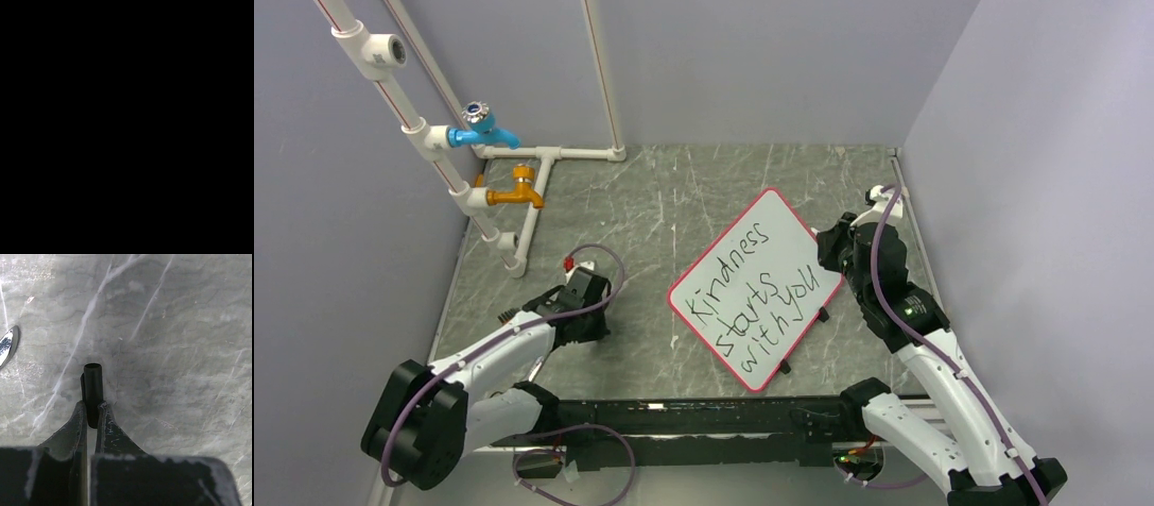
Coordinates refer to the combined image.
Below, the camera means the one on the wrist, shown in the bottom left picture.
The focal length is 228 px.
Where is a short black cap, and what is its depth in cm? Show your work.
Location: (92, 380)
Opposite edges: (83, 396), (103, 395)
Apparent size = √((103 - 83)² + (396 - 395)²) = 20 px
Actual size ≈ 1.3 cm
Distance = focal length × actual size / apparent size = 228 × 1.3 / 20 = 14.8 cm
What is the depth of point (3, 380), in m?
0.140
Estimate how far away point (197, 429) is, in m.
0.171
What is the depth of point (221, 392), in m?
0.160
